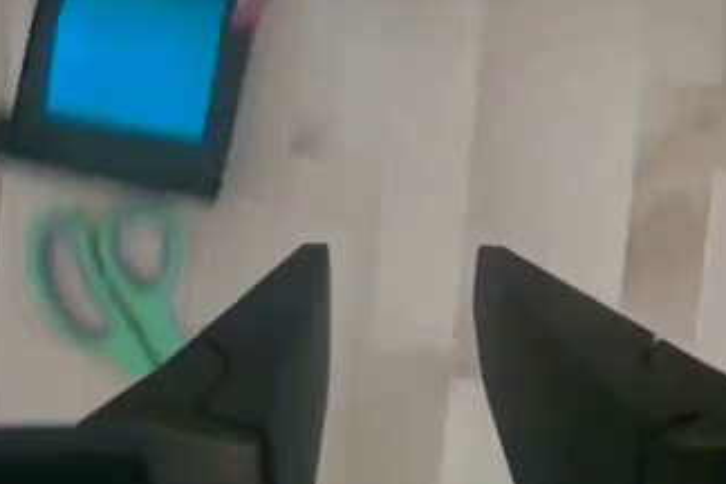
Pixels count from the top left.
Input: How close are the fingertips to the green-handled scissors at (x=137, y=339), distance-wise? Answer in inches. Leave out the unit.
Output: 11.4
